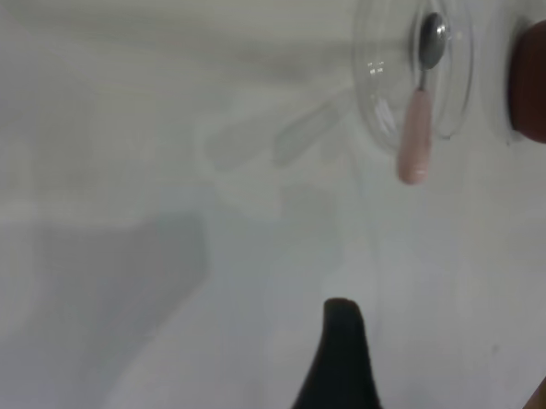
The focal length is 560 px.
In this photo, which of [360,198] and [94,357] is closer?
[94,357]

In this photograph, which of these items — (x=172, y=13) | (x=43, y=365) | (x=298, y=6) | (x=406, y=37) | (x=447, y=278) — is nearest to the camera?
(x=43, y=365)

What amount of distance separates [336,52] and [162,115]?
0.099 m

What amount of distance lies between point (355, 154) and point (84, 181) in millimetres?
140

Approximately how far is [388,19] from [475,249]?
0.198 m

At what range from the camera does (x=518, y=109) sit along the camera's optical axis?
41.0 centimetres

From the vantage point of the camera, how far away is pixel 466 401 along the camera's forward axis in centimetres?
41.6

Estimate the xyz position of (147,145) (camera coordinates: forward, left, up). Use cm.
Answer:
(16.5, 3.6, 1.7)

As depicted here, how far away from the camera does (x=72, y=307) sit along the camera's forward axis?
0.149 metres

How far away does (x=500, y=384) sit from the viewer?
484 millimetres

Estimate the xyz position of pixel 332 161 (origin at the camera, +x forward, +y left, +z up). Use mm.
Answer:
(243, -26, 19)

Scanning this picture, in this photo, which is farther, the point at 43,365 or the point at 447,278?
the point at 447,278

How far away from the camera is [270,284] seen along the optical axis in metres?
0.216

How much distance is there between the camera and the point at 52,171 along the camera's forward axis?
0.142m

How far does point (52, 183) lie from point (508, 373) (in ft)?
1.556

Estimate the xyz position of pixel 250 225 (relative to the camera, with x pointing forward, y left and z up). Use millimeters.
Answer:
(204, 8, -8)

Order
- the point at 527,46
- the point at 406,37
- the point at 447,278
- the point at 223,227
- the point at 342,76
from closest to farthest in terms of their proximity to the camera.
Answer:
the point at 223,227 → the point at 342,76 → the point at 406,37 → the point at 447,278 → the point at 527,46

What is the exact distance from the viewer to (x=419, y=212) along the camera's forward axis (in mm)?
318

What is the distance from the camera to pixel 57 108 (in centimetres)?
14.2

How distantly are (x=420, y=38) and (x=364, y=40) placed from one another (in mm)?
54

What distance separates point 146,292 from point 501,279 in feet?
1.196

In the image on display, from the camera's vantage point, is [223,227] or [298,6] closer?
[223,227]

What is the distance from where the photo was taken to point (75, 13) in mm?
144
